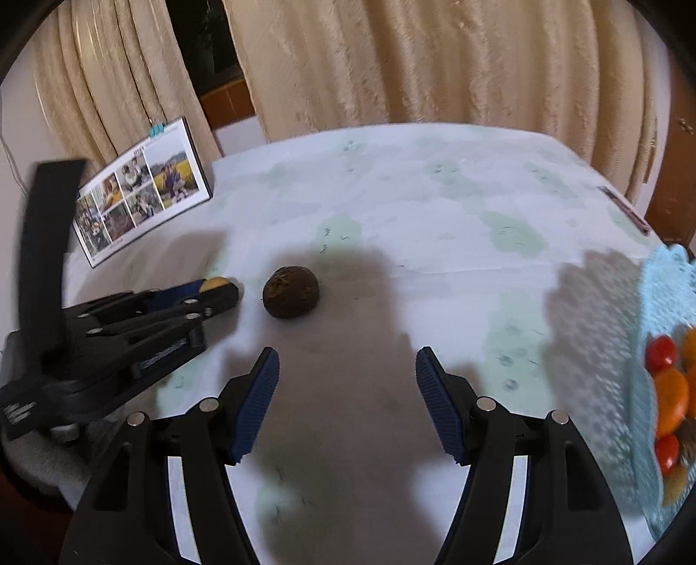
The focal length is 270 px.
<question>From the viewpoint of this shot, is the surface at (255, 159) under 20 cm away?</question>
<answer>No.</answer>
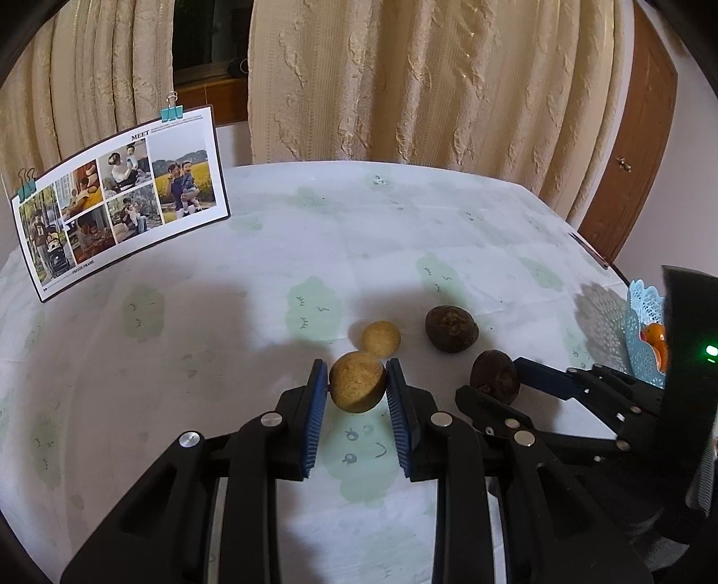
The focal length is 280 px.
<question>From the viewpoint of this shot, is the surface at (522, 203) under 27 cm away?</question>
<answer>No.</answer>
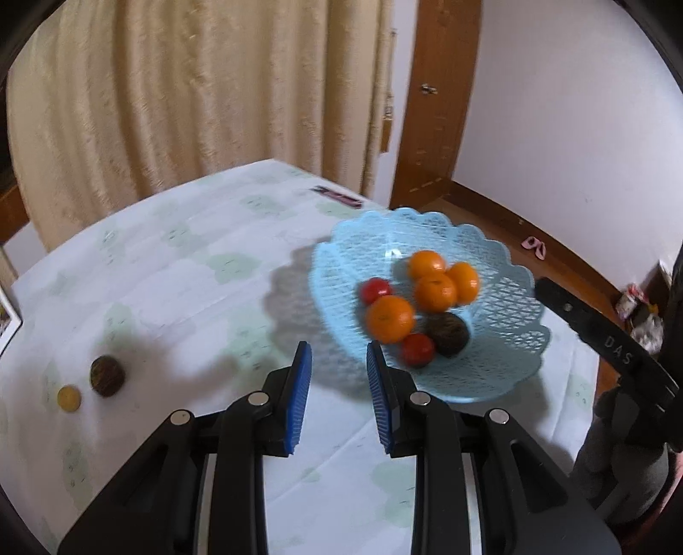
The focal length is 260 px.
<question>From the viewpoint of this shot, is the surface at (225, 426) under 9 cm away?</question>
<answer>Yes.</answer>
